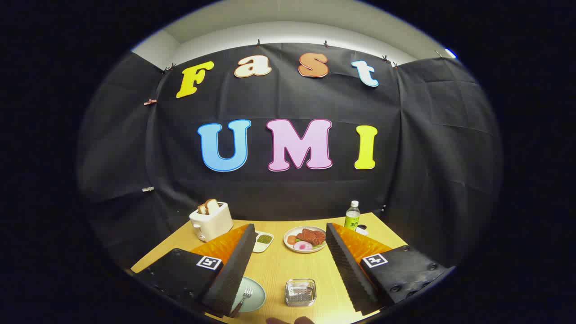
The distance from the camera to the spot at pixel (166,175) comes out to 0.756 m.
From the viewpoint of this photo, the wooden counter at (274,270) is 0.395 m away.
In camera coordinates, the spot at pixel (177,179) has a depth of 0.772 m.
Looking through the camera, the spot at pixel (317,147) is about 0.795 m away.
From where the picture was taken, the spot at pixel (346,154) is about 0.814 m away.
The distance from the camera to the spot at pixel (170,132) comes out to 0.717 m.
